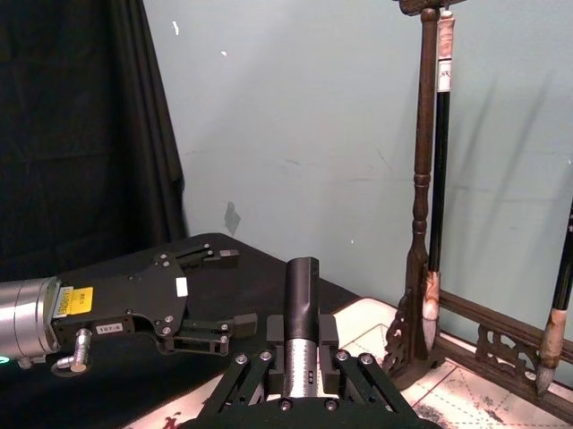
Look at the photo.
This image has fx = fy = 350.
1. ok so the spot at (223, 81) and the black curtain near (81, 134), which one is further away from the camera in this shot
black curtain near (81, 134)
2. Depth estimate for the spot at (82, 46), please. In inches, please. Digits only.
29.8
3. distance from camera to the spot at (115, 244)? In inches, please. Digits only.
34.1
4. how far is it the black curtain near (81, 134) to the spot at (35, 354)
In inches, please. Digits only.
25.9
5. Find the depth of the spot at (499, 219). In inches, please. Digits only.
13.3
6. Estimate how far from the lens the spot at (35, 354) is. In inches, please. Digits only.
9.9
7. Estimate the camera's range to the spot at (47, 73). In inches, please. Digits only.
28.4
